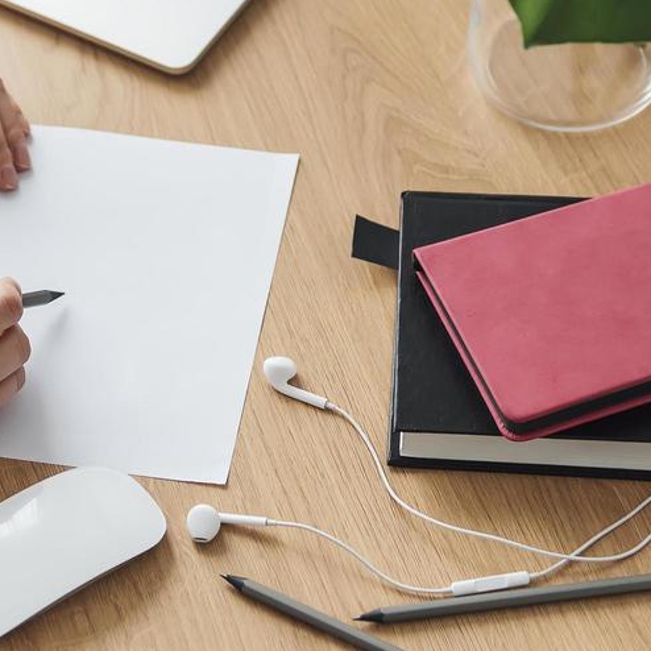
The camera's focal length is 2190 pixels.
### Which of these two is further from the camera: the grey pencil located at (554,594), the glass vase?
glass vase

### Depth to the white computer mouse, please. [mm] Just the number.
921

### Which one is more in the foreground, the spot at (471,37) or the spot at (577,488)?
spot at (577,488)

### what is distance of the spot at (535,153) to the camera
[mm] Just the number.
1062

